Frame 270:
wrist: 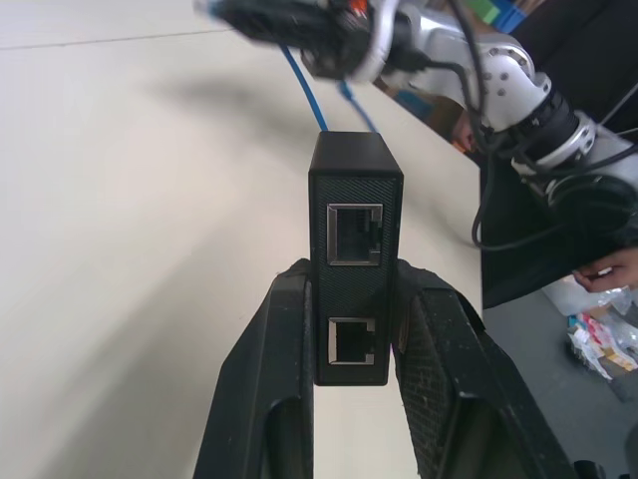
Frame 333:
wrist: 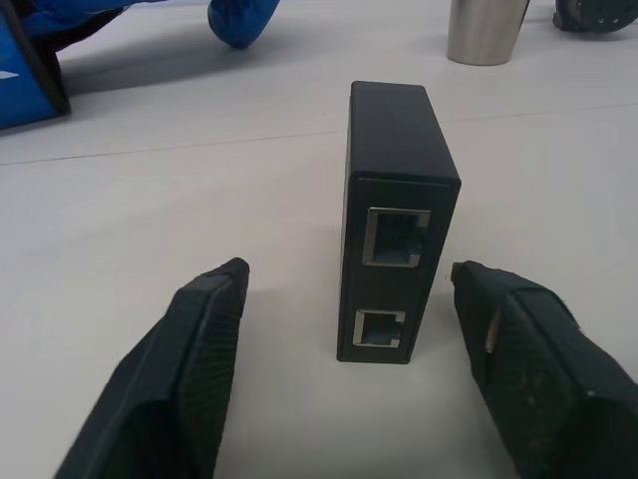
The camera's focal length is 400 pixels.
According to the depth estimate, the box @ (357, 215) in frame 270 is 8.3 cm from the camera.
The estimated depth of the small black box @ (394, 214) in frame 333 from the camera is 7.9 cm.
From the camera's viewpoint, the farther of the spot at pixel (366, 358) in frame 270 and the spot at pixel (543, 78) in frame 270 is the spot at pixel (543, 78) in frame 270.
